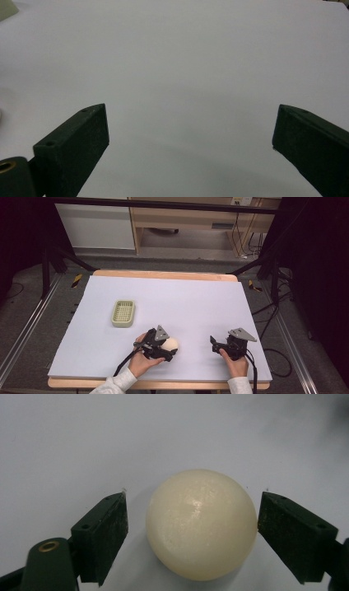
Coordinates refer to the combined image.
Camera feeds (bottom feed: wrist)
- So how far away from us is the spot at pixel <259, 578> in this picture?
1) 207 mm 2) 116 mm
- 2
- Judging by depth only, is the cream-coloured round ball near <201, 523> nearer to the viewer than the spot at pixel <285, 569>?
1) No 2) Yes
- 2
- Between the spot at pixel <168, 572> and the spot at pixel <120, 531>, what's closest to the camera?
1) the spot at pixel <168, 572> 2) the spot at pixel <120, 531>
- 2
- In three-dimensional space, how far apart are the cream-coloured round ball near <201, 523> and the spot at pixel <259, 578>?
1) 89 mm 2) 134 mm 3) 40 mm 4) 60 mm
- 4
- Give me the depth of the spot at pixel <240, 560>.
1) 21 mm 2) 45 mm 3) 96 mm 4) 203 mm
- 3
- How far into the scene is the spot at pixel <161, 490>, counting from the camera?
1) 464 mm 2) 951 mm 3) 110 mm 4) 226 mm
- 3
- what depth is the spot at pixel <67, 408> at
1) 396 mm 2) 195 mm
- 2
